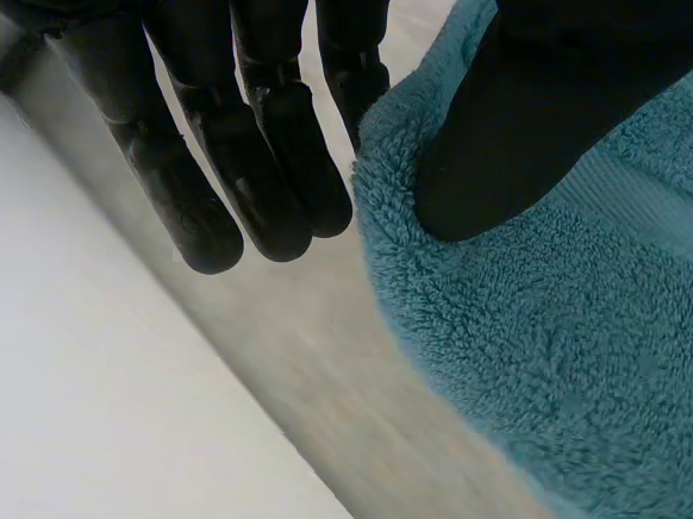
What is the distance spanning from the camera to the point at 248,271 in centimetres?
65.5

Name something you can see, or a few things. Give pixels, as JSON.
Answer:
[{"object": "towel", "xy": [549, 370]}]

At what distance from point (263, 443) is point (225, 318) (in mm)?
197

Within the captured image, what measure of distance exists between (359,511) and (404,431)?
10.4cm

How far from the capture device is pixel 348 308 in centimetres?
58.9

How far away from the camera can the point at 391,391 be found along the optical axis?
0.546 m

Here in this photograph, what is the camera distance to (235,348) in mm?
634

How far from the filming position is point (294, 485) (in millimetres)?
494

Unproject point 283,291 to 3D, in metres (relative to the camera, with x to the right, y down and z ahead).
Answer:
(-0.084, 0.043, 0.628)

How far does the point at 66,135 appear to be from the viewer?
31.28 inches

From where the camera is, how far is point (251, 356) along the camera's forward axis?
24.48 inches

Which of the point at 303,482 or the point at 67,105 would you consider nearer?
the point at 303,482

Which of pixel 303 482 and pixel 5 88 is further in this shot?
pixel 5 88

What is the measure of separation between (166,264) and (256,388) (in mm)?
239

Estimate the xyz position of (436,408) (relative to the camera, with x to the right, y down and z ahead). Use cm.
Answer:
(10.1, 16.8, 52.3)

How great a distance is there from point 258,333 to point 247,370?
0.051 m

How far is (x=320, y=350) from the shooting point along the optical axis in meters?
0.588
